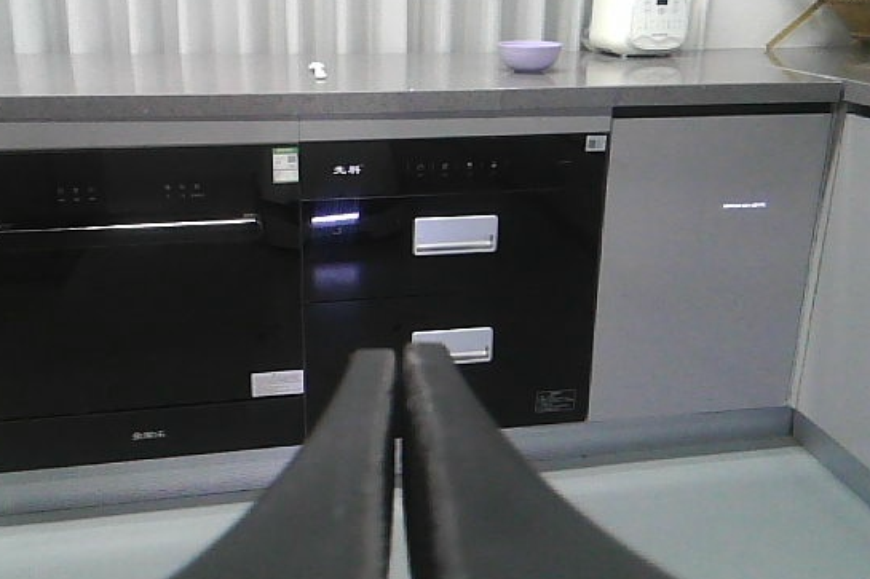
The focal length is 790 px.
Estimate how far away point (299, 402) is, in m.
1.550
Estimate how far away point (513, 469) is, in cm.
8.3
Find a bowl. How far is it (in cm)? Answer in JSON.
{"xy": [527, 56], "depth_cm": 159.0}
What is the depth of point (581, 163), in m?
1.503
